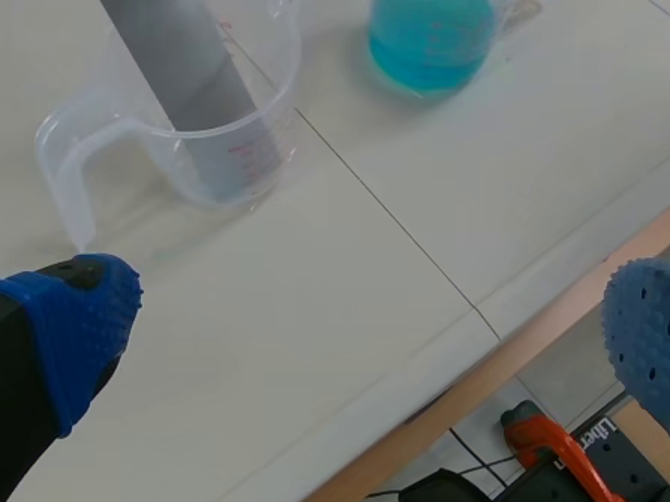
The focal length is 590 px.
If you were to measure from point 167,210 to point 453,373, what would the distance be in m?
0.175

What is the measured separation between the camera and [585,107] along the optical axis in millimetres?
369

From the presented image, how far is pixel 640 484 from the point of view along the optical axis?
475mm

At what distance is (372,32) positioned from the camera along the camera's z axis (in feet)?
1.167

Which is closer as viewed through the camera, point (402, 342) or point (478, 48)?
point (402, 342)

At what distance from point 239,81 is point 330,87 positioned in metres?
0.073

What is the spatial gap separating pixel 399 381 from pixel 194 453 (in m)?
0.103

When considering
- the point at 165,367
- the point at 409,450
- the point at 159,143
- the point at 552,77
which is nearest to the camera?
the point at 159,143

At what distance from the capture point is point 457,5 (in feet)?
1.023

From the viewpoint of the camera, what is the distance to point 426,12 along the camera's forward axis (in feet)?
1.042

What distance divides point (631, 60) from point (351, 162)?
20.2 centimetres

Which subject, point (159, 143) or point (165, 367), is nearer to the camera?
point (159, 143)

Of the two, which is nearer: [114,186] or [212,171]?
[212,171]

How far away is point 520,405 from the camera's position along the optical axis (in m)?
1.232

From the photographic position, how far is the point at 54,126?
25.9cm

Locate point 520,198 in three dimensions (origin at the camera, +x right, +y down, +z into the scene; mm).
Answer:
(105, -30, 338)

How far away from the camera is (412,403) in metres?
0.285

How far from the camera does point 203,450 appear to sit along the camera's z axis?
0.270m

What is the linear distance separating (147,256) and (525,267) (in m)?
0.202

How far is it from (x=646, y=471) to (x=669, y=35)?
0.336 metres

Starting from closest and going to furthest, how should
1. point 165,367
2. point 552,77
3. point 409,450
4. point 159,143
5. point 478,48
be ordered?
point 159,143 → point 165,367 → point 478,48 → point 552,77 → point 409,450

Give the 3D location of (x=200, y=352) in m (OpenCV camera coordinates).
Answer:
(-0.067, 0.051, 0.290)

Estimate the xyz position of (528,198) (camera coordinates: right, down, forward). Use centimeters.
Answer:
(10.9, -3.0, 33.8)
